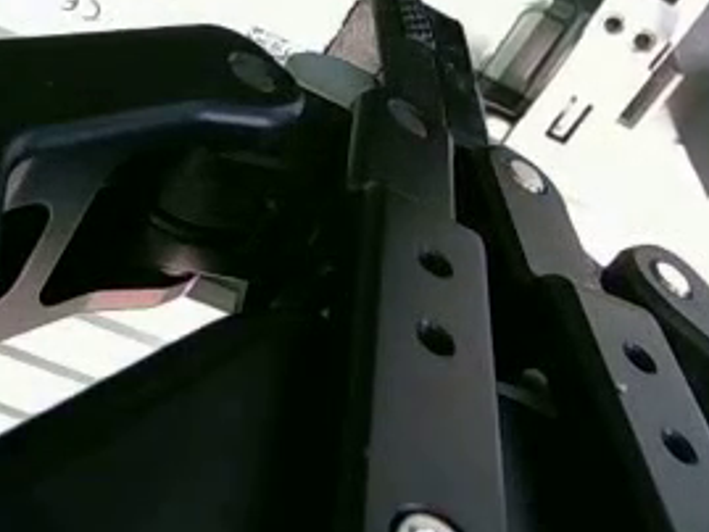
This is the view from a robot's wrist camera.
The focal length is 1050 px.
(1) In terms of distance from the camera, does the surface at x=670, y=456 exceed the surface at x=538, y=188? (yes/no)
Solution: no
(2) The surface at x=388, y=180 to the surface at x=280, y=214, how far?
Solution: My estimate is 1.4 cm.
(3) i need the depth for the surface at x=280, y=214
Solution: Estimated at 11.3 cm.
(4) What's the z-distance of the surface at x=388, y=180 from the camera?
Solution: I'd estimate 10.5 cm.
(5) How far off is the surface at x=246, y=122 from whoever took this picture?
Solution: Estimated at 10.5 cm.
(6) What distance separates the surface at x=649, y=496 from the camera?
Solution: Around 7.9 cm.
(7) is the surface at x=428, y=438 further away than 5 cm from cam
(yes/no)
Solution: yes
